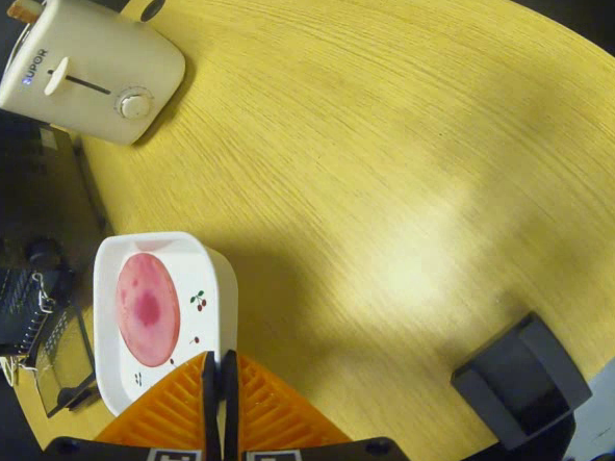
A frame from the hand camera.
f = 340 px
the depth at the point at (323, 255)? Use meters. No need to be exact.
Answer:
0.20
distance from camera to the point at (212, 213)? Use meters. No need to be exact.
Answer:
0.24
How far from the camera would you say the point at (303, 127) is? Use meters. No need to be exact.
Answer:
0.22
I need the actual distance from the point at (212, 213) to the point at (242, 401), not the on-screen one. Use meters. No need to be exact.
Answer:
0.17
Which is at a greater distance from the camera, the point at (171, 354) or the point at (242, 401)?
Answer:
point at (171, 354)
